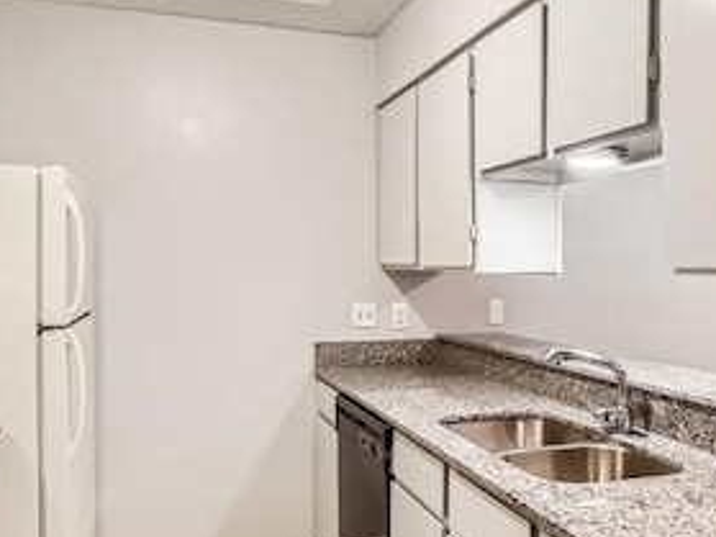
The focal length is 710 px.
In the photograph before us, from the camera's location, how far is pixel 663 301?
14.2 ft

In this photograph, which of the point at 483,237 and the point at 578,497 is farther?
the point at 483,237

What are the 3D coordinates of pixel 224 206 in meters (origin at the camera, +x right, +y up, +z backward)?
(-0.61, 0.28, -3.29)

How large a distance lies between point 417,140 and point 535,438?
132 centimetres

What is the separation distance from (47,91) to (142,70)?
1.32 feet

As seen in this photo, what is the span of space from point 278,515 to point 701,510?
230 cm

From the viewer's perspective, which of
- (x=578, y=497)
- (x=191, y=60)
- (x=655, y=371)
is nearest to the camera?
(x=578, y=497)

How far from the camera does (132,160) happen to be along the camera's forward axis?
3.19m

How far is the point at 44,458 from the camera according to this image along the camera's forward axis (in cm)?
230

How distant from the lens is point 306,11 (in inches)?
124

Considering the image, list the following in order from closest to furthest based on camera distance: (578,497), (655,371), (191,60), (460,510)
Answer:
(578,497)
(460,510)
(655,371)
(191,60)

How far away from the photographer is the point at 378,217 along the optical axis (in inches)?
137

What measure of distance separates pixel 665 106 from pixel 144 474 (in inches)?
103

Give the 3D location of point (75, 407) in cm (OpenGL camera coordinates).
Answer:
(-95, -47, -244)

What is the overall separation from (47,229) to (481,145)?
1.45m

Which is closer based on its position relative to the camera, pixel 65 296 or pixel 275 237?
pixel 65 296

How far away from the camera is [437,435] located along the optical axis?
2036mm

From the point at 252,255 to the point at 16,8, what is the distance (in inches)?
56.3

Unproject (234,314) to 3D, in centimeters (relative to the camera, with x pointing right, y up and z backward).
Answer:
(-56, -22, -330)

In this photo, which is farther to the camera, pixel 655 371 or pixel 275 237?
pixel 275 237

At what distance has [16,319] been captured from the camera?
2278mm

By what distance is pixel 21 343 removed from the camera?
2281 mm

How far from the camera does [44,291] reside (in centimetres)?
231
